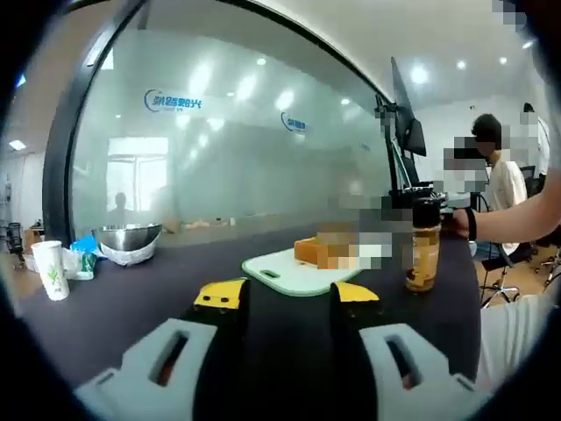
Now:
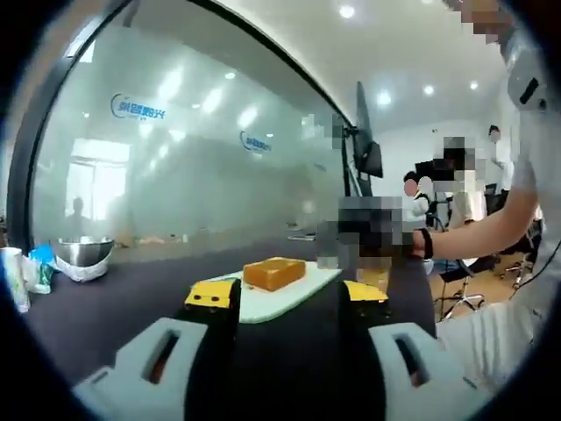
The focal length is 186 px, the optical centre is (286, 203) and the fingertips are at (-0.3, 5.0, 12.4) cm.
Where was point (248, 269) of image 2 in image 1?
[299, 245]
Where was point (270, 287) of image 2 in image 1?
[319, 262]
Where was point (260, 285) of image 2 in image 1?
[310, 260]
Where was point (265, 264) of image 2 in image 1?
[315, 240]
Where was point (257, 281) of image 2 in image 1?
[307, 257]
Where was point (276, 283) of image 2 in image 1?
[325, 259]
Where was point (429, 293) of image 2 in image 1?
[473, 276]
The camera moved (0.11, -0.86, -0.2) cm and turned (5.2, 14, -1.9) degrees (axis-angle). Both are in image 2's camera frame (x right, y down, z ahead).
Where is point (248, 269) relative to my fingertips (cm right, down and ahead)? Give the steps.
Same point in image 1: (299, 245)
Lens distortion: small
Corrected for the turn = (299, 245) rotated by (-5.2, -14, 1.9) degrees = (251, 264)
Disparity in y = 264 - 269 = -5 px, too small to triangulate
Estimated depth ≈ 32.4 cm
Right of the camera ≈ -7.0 cm
Down from the camera ≈ 12.2 cm
From the fingertips = (right, down, depth) - fingertips = (-7.0, 12.2, 32.4) - (-0.3, 5.0, 12.4) = (-6.7, 7.2, 20.0) cm
Would the fingertips close on that exact spot? no
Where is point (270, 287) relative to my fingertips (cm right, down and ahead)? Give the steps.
Same point in image 1: (319, 262)
Lens distortion: small
Corrected for the turn = (319, 262) rotated by (-5.2, -14, 1.9) degrees = (271, 281)
Disparity in y = 281 - 287 = -6 px, too small to triangulate
Estimated depth ≈ 28.6 cm
Right of the camera ≈ -2.6 cm
Down from the camera ≈ 13.9 cm
From the fingertips = (right, down, depth) - fingertips = (-2.6, 13.9, 28.6) - (-0.3, 5.0, 12.4) = (-2.3, 8.9, 16.2) cm
Would the fingertips close on that exact spot? no
